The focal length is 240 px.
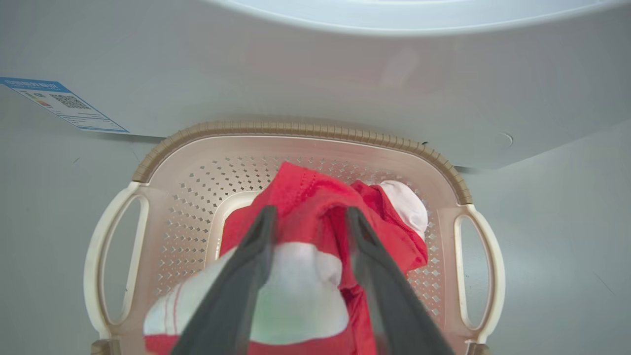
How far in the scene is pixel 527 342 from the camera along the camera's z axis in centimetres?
38.2

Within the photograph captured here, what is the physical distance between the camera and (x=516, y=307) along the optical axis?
385mm

